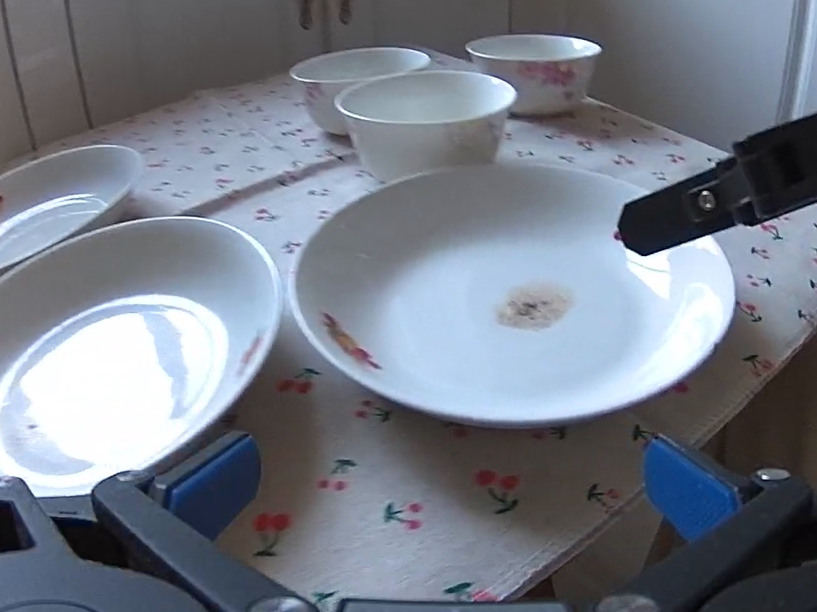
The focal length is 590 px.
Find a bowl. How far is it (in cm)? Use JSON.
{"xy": [449, 135], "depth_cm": 31.5}
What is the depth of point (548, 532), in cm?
16.9
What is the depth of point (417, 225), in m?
0.288
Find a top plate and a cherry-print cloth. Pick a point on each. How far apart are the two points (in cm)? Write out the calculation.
Top plate: pixel (484, 296), depth ≈ 26.6 cm
Cherry-print cloth: pixel (379, 497), depth ≈ 18.1 cm
Gap across the image ≈ 7.5 cm
Depth gap = 26.6 - 18.1 = 8.5 cm
Distance = √(gap across the image² + depth gap²) = √(7.5² + 8.5²) = 11.3 cm
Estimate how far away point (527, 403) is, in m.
0.211
